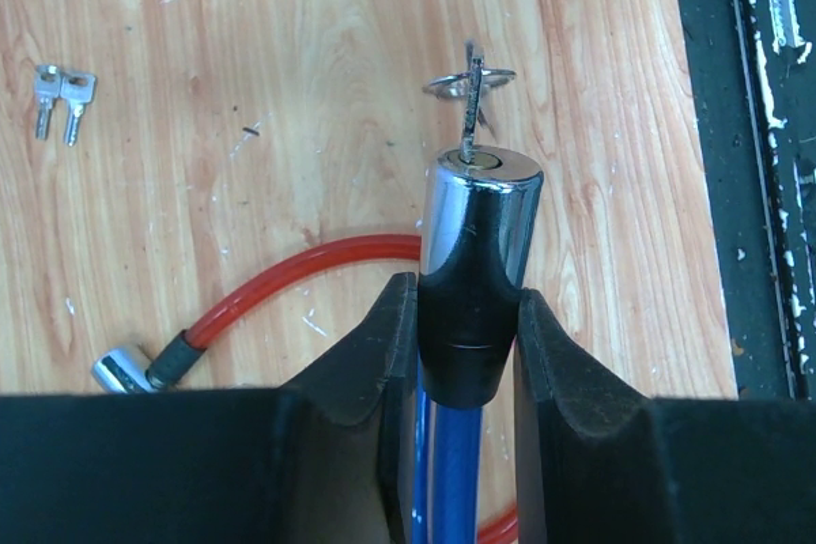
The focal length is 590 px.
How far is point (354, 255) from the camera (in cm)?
30.2
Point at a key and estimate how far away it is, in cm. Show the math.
Position in the image: (78, 82)
Edges: (69, 144), (79, 73)
Size in the image = sqrt((79 - 69)^2 + (144 - 73)^2) = 72 px
Real size: about 4.1 cm
Depth = focal length * real size / size in the image = 590 * 4.1 / 72 = 33.6 cm
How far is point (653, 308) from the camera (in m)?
0.291
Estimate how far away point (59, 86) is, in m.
0.326
